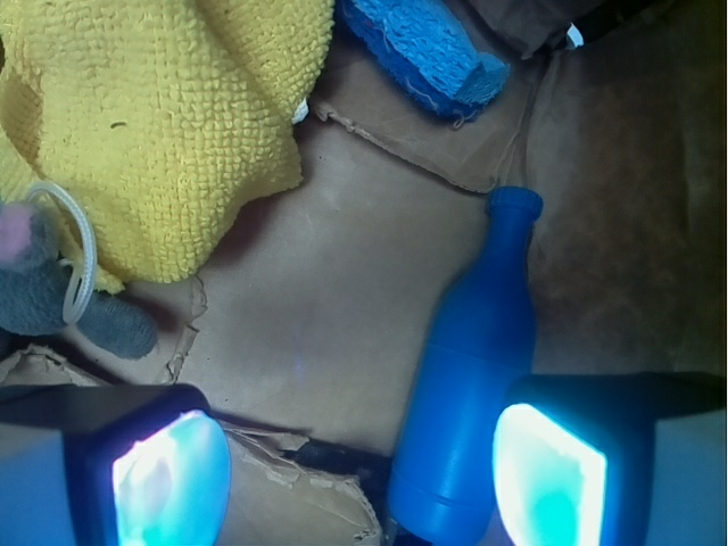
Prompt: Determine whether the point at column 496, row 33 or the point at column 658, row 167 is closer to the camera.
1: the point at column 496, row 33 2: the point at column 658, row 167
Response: 2

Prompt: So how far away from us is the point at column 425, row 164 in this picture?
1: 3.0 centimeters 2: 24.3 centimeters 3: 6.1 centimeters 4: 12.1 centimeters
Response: 4

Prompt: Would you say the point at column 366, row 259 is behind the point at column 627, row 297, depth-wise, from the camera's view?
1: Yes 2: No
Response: 1

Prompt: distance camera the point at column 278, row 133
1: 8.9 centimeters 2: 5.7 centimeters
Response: 1

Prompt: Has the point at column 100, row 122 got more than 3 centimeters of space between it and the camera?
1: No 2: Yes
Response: 2

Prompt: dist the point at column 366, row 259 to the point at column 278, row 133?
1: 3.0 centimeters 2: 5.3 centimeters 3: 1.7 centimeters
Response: 2

